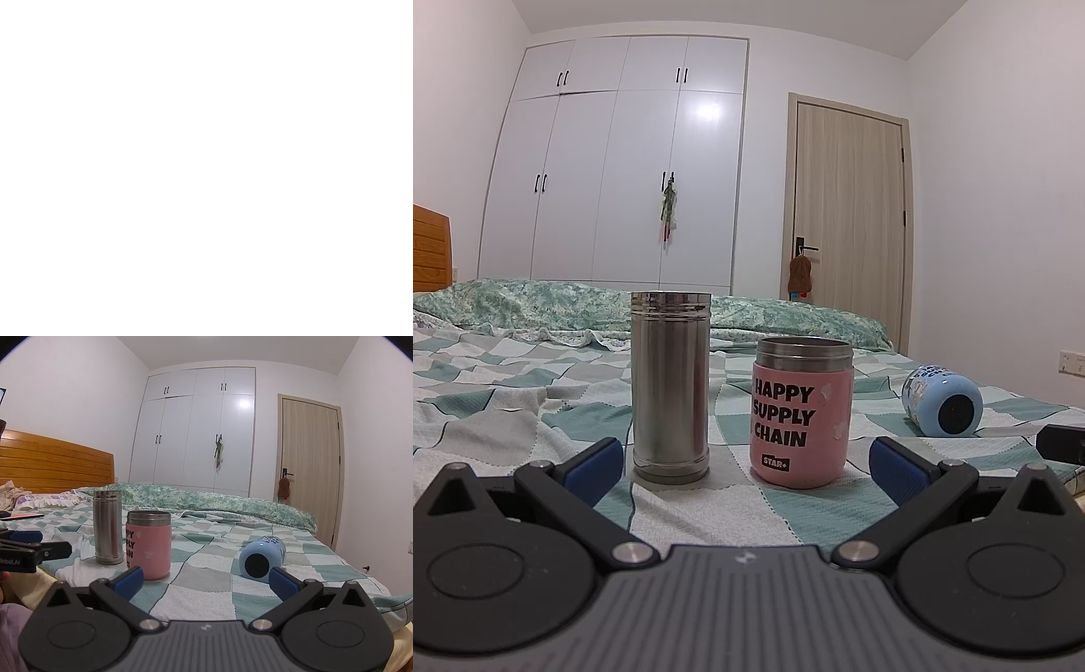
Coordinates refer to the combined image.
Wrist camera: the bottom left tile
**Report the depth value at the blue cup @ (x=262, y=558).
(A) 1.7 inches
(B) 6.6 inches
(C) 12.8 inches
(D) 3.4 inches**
(C)

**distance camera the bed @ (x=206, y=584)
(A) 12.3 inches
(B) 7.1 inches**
(A)

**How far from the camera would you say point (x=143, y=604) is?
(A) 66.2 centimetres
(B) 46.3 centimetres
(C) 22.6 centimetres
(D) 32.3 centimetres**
(C)

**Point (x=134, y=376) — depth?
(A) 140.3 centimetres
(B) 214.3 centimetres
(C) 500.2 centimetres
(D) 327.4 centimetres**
(B)

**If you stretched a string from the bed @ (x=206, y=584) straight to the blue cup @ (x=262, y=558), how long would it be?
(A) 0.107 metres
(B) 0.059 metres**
(A)

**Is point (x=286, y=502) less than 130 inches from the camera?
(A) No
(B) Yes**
(B)

